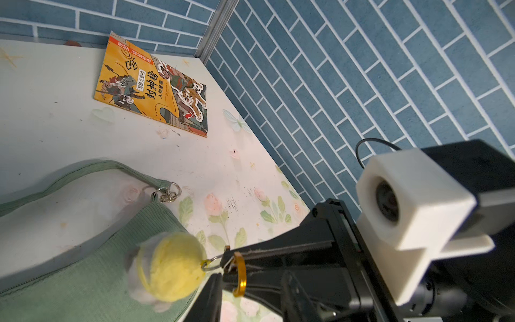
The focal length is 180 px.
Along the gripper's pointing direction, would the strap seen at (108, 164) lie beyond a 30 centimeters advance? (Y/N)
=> N.
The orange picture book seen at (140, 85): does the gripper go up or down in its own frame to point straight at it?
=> up
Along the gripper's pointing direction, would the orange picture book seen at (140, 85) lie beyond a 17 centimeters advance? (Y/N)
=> Y.
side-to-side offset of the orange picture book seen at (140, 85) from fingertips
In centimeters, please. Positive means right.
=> -24.2
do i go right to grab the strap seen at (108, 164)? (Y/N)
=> N.
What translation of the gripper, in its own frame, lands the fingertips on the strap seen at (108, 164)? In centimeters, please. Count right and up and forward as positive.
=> [-23.2, -3.3, 20.4]
